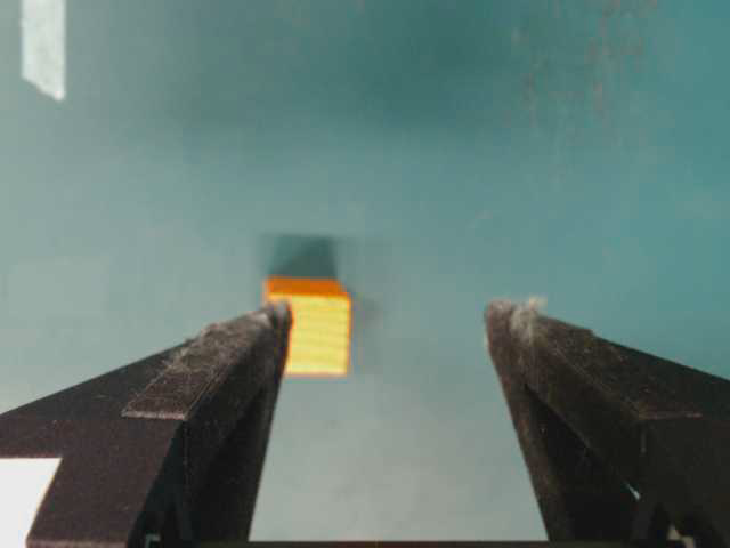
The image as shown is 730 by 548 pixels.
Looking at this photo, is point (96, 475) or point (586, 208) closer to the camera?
point (96, 475)

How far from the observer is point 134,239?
0.798 feet

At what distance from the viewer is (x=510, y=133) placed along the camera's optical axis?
25.9 cm

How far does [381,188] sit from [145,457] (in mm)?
184

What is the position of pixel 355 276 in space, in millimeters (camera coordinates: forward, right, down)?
(259, -2, -3)

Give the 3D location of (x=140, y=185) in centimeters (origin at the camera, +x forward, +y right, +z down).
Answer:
(24.0, -7.1, -3.2)

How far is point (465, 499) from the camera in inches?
11.20

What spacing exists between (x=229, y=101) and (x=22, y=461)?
0.585 ft

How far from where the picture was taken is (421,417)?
0.274m

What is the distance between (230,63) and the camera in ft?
0.780

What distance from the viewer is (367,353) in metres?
0.266

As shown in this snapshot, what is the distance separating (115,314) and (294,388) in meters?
0.066

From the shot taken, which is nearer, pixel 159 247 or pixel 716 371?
pixel 159 247

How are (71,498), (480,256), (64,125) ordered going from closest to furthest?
(71,498) < (64,125) < (480,256)

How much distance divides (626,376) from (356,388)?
16.8 centimetres

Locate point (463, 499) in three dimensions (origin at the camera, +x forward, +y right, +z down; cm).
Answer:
(28.4, 4.0, 8.2)

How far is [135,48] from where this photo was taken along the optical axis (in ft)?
0.761

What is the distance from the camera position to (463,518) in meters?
0.286

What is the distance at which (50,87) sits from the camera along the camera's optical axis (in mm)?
230

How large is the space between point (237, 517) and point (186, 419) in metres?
0.035

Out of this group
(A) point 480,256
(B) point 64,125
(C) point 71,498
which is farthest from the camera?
(A) point 480,256

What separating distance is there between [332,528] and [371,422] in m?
0.043

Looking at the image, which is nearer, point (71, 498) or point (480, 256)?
point (71, 498)
